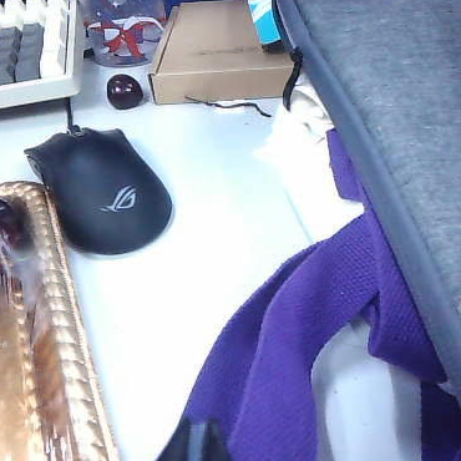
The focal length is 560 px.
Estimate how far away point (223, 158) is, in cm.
38.1
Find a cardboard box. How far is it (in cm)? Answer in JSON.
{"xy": [218, 51], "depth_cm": 46.6}
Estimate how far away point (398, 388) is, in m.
0.23
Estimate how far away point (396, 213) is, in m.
0.21
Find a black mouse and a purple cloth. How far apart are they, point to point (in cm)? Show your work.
Black mouse: pixel (101, 187), depth ≈ 31.7 cm
Purple cloth: pixel (269, 383), depth ≈ 19.8 cm
Gap in the image plane ≈ 11.4 cm
Depth gap = 31.7 − 19.8 = 11.9 cm
Distance = √(gap in the image plane² + depth gap²) = √(11.4² + 11.9²) = 16.5 cm
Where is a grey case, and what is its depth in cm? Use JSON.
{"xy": [442, 145], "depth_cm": 22.0}
